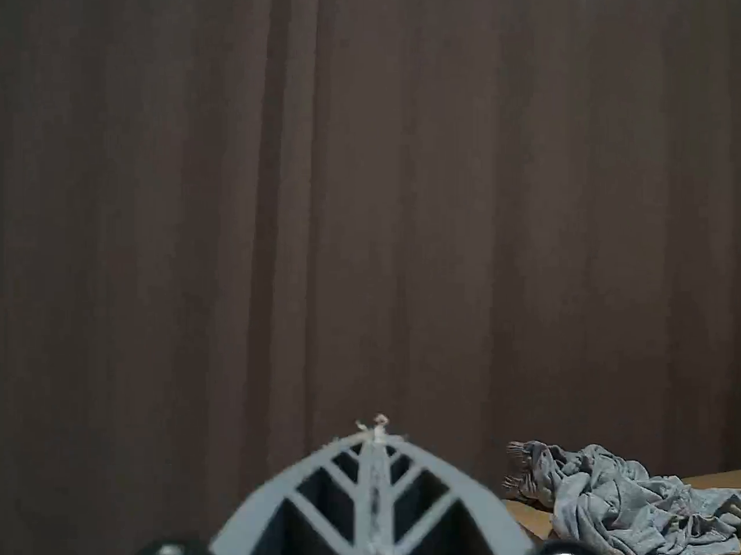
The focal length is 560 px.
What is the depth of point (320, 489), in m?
0.102
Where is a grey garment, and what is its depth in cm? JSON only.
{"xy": [655, 522], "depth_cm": 46.4}
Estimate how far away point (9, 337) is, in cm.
89.0
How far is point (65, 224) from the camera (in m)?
0.943
